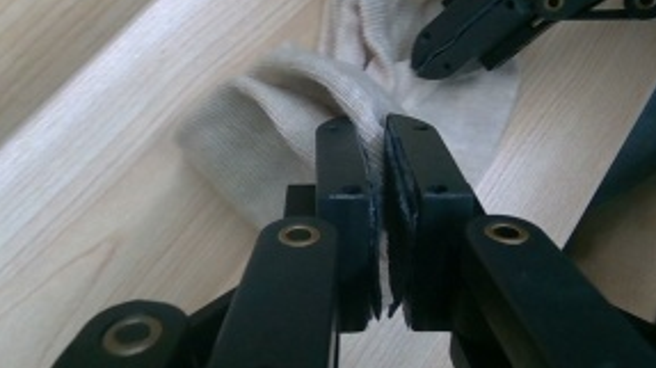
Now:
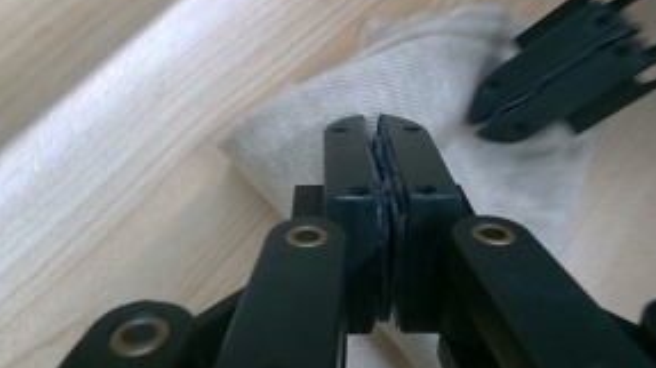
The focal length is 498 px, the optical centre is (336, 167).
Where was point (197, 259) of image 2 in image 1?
[199, 188]
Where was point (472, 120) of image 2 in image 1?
[413, 65]
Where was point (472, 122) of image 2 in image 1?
[414, 67]
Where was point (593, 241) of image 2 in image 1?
[522, 170]
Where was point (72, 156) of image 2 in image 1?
[96, 110]
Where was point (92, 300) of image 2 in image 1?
[119, 220]
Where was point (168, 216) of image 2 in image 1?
[174, 155]
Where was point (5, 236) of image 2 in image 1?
[49, 173]
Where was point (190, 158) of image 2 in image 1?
[190, 110]
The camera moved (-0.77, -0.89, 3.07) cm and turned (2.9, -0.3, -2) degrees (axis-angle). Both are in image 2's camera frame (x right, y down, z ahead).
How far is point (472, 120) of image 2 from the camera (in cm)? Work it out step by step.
In image 1: (413, 65)
Lens distortion: small
With the camera's turn undone = (413, 65) rotated by (-2.9, 0.3, 2) degrees = (418, 94)
Parallax in x = 418 - 472 = -54 px
Pixels from centre = 418 - 336 = 82 px
Depth = (focal length * move right - pixels from centre * move ahead) / parallax = (498 * (-0.77) - 82 * 3.07) / (-54) = (-383.46 - 251.74) / (-54) = -635.2 / (-54) = 11.8 cm
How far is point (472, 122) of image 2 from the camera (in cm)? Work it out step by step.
In image 1: (414, 67)
Lens distortion: small
With the camera's turn undone = (414, 67) rotated by (-2.9, 0.3, 2) degrees = (419, 96)
Parallax in x = 419 - 472 = -53 px
Pixels from centre = 419 - 336 = 83 px
Depth = (focal length * move right - pixels from centre * move ahead) / parallax = (498 * (-0.77) - 83 * 3.07) / (-53) = (-383.46 - 254.81) / (-53) = -638.27 / (-53) = 12.0 cm
